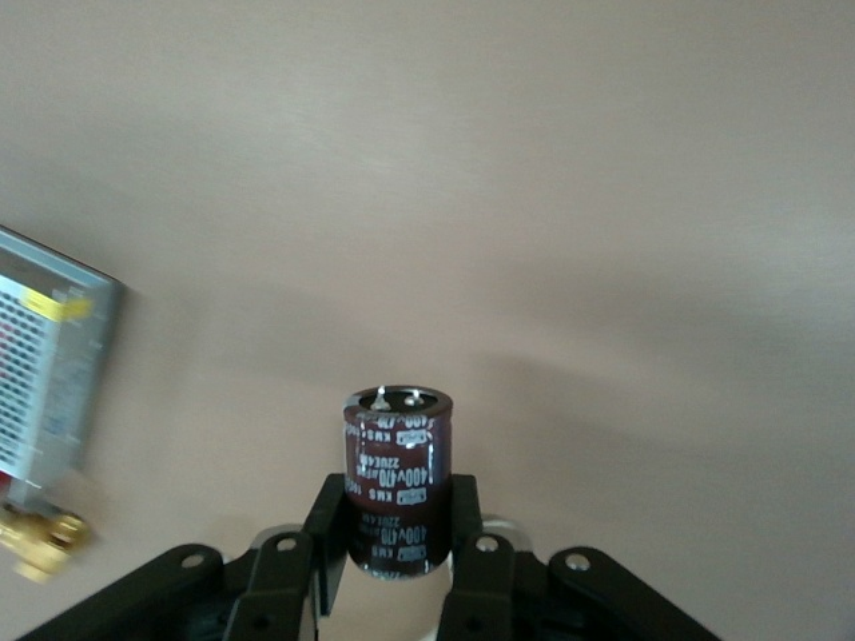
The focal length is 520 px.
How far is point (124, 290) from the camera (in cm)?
28.7
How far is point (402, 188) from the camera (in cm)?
25.1
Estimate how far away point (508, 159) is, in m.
0.240
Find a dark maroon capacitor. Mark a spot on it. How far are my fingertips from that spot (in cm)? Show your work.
Where the fingertips would meet: pixel (399, 521), depth ≈ 16.4 cm
Dark maroon capacitor: pixel (398, 461), depth ≈ 14.0 cm
Ahead = object depth − fingertip depth = 14.0 − 16.4 = -2.4 cm
Right of the fingertips ≈ 0.1 cm
Down from the fingertips ≈ -2.6 cm
Straight-line distance = √(ahead² + right² + down²) = √((-2.4)² + 0.1² + (-2.6)²) = 3.5 cm
